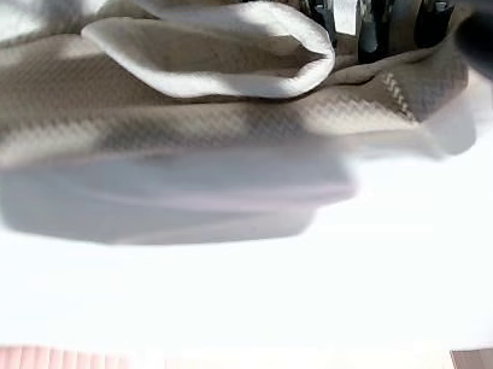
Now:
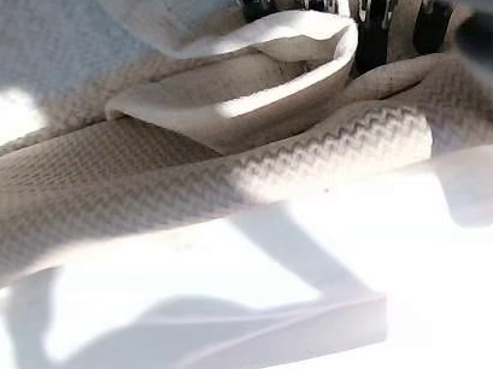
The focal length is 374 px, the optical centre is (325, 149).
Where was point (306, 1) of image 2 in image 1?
on the gripper
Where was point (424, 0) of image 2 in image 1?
on the gripper
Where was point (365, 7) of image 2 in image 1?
on the gripper
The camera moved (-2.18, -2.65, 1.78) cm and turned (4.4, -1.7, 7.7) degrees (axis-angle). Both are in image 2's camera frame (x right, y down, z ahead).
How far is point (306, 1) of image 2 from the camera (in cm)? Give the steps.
Match in image 1: it moves with the camera, so can't triangulate
Depth by eye: about 10.5 cm
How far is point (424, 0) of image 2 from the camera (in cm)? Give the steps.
Match in image 1: it moves with the camera, so can't triangulate
Depth by eye: about 11.7 cm
